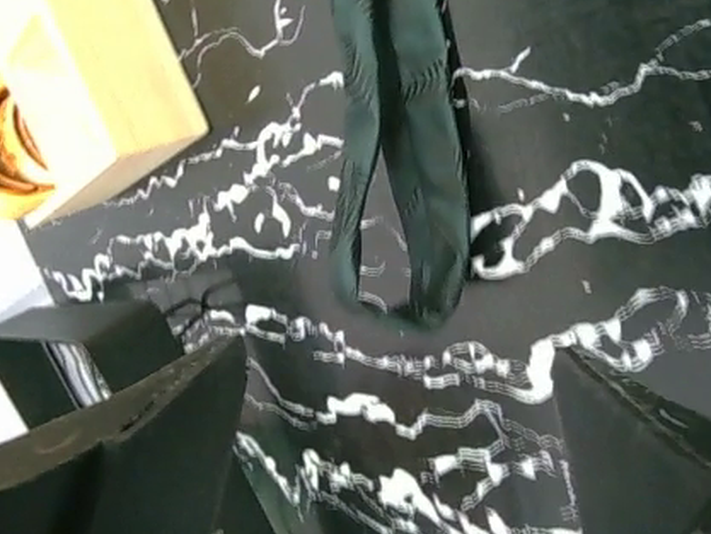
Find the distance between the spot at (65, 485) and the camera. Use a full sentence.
Seen from the camera, the spot at (65, 485) lies at a depth of 7.4 centimetres.
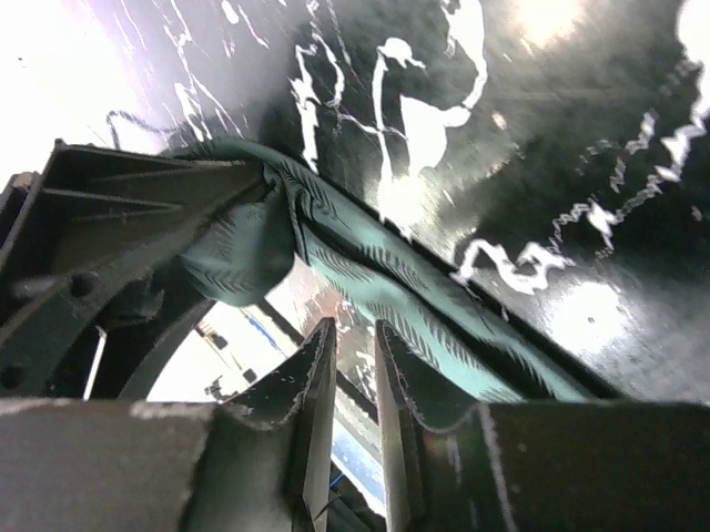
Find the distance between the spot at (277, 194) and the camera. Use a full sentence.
Seen from the camera, the spot at (277, 194) lies at a depth of 17.2 centimetres.
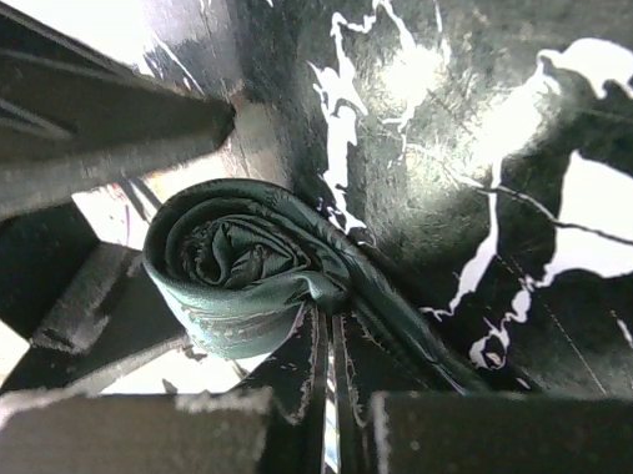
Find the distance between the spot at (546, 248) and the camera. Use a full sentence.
Seen from the camera, the spot at (546, 248) lies at a depth of 6.7 centimetres.
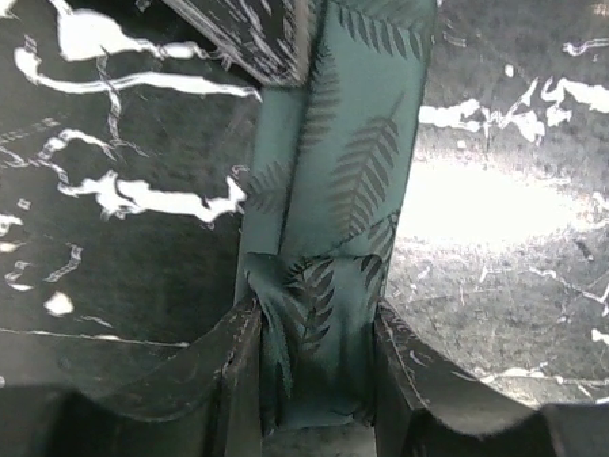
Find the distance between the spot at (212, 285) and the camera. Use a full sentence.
Seen from the camera, the spot at (212, 285) lies at a depth of 16.0 centimetres.
